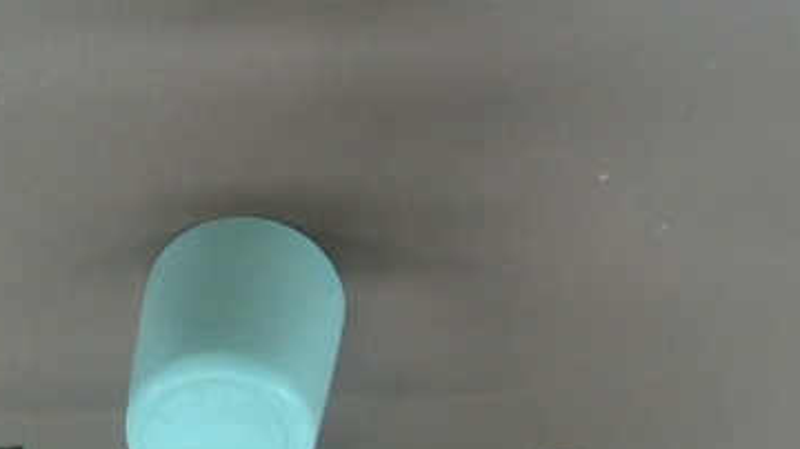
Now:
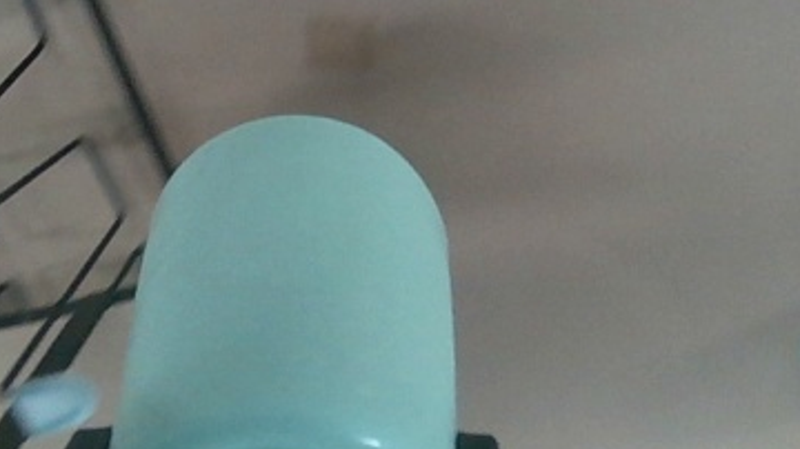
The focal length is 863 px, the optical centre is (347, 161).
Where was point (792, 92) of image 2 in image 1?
hidden
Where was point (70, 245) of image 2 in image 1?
out of view
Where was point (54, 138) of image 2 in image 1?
out of view
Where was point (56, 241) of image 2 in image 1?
out of view
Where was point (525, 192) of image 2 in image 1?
out of view
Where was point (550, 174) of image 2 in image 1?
out of view
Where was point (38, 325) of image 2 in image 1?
out of view
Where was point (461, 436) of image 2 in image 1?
on the gripper
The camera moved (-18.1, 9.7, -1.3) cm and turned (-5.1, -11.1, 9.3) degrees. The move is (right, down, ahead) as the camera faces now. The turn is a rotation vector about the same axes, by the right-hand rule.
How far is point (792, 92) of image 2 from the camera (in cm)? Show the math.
In image 1: hidden, so can't triangulate
Depth ≈ 36.9 cm
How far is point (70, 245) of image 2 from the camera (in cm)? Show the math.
In image 1: out of view, so can't triangulate
Depth ≈ 43.2 cm
